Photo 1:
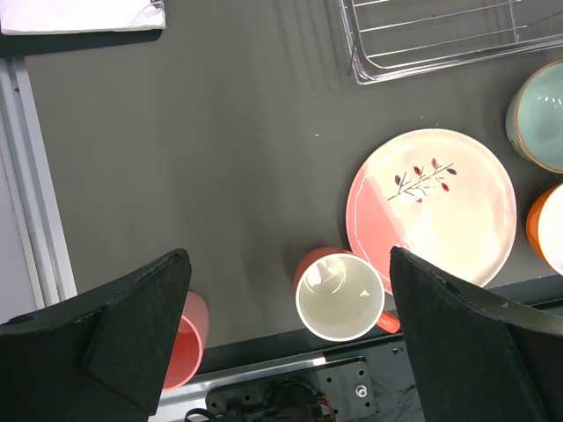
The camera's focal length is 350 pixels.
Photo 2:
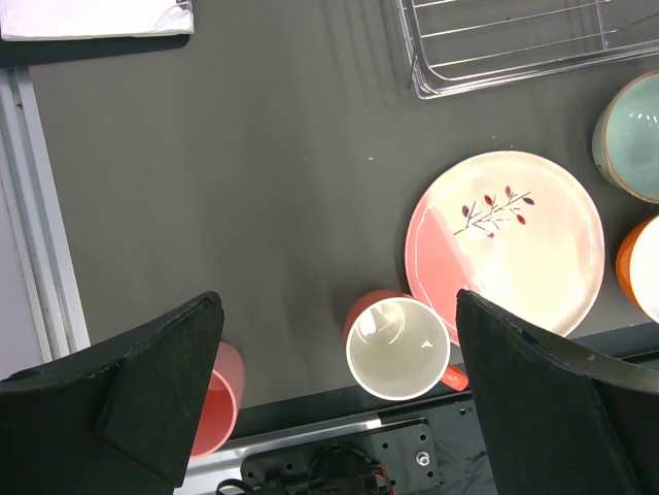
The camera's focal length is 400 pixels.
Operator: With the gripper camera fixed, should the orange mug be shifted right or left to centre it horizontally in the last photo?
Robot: Left
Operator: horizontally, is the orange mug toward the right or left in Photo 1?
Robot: Right
